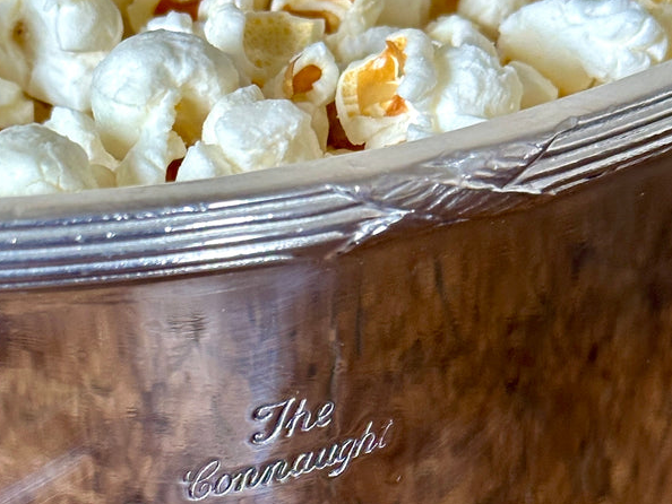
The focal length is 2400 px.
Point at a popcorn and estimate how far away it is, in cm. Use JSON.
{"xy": [424, 85], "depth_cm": 37.1}
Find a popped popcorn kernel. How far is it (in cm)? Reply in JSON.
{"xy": [584, 40], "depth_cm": 38.7}
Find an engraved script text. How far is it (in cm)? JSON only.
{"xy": [286, 466], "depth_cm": 34.9}
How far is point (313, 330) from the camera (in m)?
0.34
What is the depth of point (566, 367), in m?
0.36
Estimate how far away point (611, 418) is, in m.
0.37
